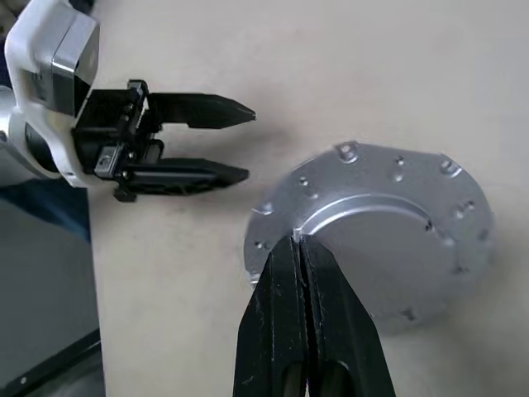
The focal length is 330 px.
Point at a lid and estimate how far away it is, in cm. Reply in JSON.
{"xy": [381, 239], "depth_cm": 10.0}
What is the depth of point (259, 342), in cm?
6.1
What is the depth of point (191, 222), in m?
0.26
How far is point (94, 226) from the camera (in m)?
0.30
